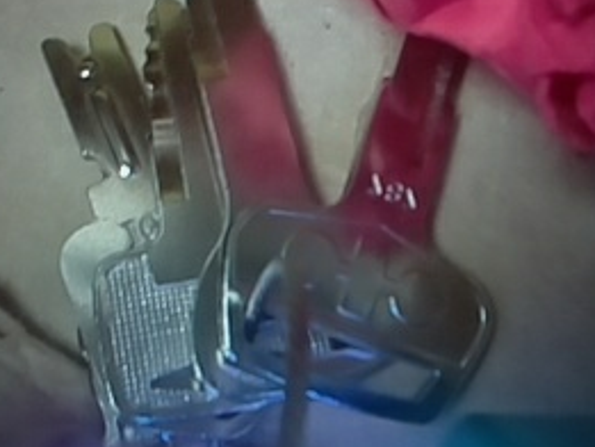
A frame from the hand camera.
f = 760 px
The distance from the camera to pixel (324, 231) is 8.1cm.
Relative to the camera, pixel (454, 26) sits at a depth of 7.3cm.
The estimated depth of pixel (555, 384) from the camera is 8.1cm.
The straight-line distance between pixel (516, 101) and pixel (324, 231) is 2.7cm.
The estimated depth of pixel (245, 404) from the camera is 7.9cm.
